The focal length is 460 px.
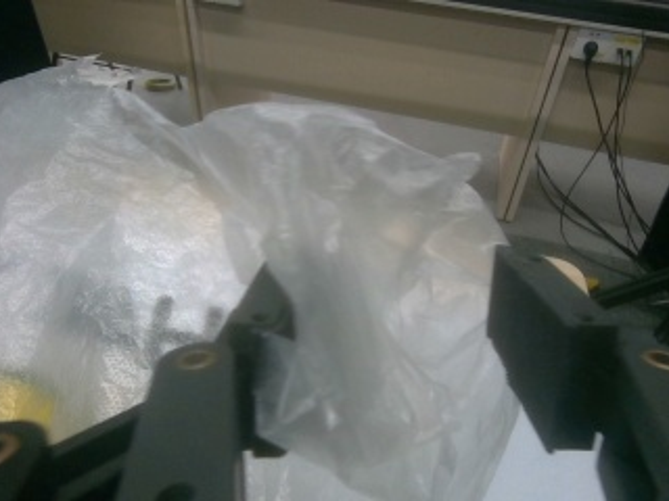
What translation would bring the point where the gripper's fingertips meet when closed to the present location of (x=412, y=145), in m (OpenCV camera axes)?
(0.354, -0.501, 1.999)

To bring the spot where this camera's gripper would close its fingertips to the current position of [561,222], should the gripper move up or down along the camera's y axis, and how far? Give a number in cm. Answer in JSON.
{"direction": "up", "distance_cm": 11.3}

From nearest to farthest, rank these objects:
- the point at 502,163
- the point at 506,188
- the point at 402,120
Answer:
the point at 506,188 < the point at 502,163 < the point at 402,120

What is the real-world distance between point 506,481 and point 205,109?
1.722 metres

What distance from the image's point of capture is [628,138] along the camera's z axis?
1318 mm

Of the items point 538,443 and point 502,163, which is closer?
point 538,443

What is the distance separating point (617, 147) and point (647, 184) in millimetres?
193

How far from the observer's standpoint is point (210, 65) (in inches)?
64.72

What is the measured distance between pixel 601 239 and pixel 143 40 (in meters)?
1.784

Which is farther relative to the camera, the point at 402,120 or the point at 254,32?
the point at 402,120

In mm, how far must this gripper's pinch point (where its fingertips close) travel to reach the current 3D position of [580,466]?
228

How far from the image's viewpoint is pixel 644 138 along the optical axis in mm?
1304

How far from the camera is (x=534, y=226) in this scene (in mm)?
1621

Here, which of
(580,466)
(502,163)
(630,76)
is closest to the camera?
(580,466)

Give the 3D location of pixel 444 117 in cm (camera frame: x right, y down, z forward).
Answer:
(37.2, -44.7, 151.0)

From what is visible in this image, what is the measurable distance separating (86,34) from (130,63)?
0.579 feet

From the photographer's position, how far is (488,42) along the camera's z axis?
132.9cm

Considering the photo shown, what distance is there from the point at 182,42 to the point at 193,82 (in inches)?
5.23

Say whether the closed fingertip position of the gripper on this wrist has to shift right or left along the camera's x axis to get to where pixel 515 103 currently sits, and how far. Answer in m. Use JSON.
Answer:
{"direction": "right", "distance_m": 0.560}

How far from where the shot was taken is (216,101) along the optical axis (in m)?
1.777

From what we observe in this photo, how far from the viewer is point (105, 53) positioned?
1724 mm

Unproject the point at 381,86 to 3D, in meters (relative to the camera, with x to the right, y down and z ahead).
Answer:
(0.159, -0.547, 1.508)

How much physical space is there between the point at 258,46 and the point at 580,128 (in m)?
1.086

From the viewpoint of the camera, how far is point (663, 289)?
1091 mm

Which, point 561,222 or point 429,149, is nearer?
point 561,222

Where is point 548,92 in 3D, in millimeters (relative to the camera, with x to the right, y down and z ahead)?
(657, -483, 1346)

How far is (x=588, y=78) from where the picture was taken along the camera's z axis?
4.158ft
